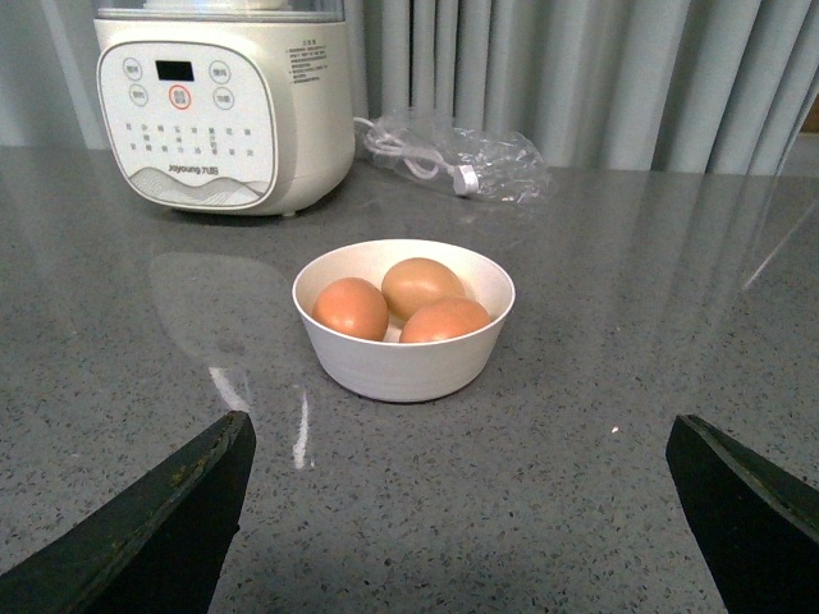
In the photo, the white bowl at (388, 370) is found to the left of the gripper.
The side offset from the fingertips to the white rice cooker at (225, 102) works out to 15.6 centimetres to the left.
To line up with the brown egg at (351, 306), the gripper must shift left.
The approach-axis offset between the TCP and the white bowl at (388, 370) is 11.9 centimetres.
Moving straight along its axis, the tool tip reaches the level of the white rice cooker at (225, 102) after 35.6 centimetres.
